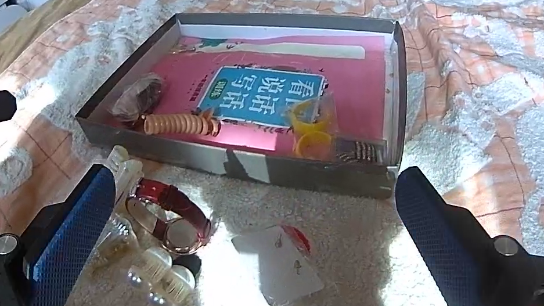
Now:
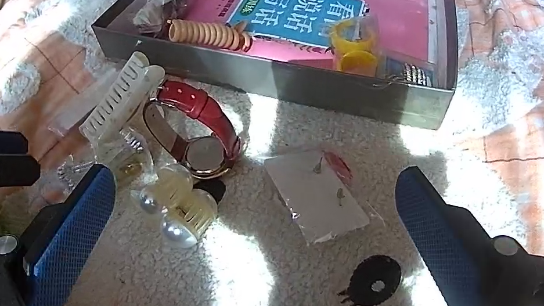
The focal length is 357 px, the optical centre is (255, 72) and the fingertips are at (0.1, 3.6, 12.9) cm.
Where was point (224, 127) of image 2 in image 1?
[195, 215]
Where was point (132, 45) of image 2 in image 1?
[113, 135]
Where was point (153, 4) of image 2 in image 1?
[129, 94]
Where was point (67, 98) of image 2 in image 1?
[58, 182]
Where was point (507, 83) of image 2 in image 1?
[458, 146]
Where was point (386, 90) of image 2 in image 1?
[338, 170]
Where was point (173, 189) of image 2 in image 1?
[156, 267]
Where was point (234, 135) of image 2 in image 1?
[205, 220]
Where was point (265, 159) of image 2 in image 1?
[233, 237]
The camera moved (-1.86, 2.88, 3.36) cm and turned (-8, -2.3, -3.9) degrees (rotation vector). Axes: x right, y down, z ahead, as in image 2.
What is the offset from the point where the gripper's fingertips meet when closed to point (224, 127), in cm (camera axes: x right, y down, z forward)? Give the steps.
Match in image 1: (195, 215)
Lens distortion: too large to triangulate
Depth ~ 19.6 cm
Right of the camera = (x - centre x) * depth / focal length = (224 - 255) * 19.6 / 357 = -1.7 cm
Down from the camera = (y - centre y) * depth / focal length = (127 - 72) * 19.6 / 357 = 3.0 cm
From the fingertips = (right, down, depth) - fingertips = (-1.7, 3.0, 19.6) - (0.1, 3.6, 12.9) = (-1.8, -0.6, 6.7) cm
Would the fingertips close on that exact spot? no
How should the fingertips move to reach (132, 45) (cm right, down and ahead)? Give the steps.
Match in image 1: (113, 135)
Lens distortion: too large to triangulate
Depth ~ 28.9 cm
Right of the camera ~ -10.4 cm
Down from the camera ~ -2.2 cm
From the fingertips = (right, down, depth) - fingertips = (-10.4, -2.2, 28.9) - (0.1, 3.6, 12.9) = (-10.5, -5.8, 16.0) cm
Would the fingertips close on that exact spot? no
